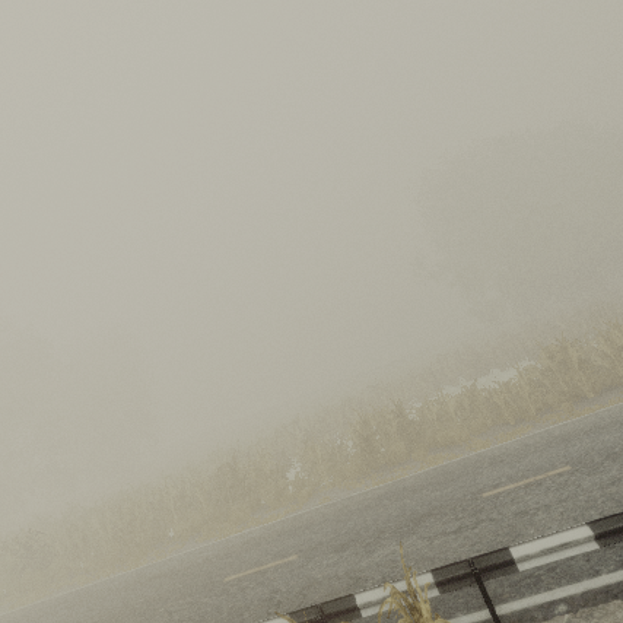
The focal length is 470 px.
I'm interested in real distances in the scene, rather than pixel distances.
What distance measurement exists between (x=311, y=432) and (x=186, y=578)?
1319cm

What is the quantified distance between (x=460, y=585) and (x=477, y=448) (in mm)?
8389

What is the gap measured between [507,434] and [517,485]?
5.05 m

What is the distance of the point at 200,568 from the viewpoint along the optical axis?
469 inches

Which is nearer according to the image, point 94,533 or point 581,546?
point 581,546

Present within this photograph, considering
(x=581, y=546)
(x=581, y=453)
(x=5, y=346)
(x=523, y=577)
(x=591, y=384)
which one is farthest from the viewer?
(x=5, y=346)

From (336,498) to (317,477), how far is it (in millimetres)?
3683

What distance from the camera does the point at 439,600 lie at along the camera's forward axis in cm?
727

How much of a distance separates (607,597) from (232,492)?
1490cm

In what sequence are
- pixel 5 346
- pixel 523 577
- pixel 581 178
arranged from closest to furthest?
pixel 523 577 < pixel 5 346 < pixel 581 178

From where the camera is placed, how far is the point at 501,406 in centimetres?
1606

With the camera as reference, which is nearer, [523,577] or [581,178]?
[523,577]

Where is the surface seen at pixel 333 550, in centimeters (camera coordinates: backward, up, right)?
(-1010, -495, 37)

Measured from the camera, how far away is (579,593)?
655 centimetres

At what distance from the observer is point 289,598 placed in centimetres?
871

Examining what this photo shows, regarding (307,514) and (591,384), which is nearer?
(307,514)

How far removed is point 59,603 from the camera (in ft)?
43.8
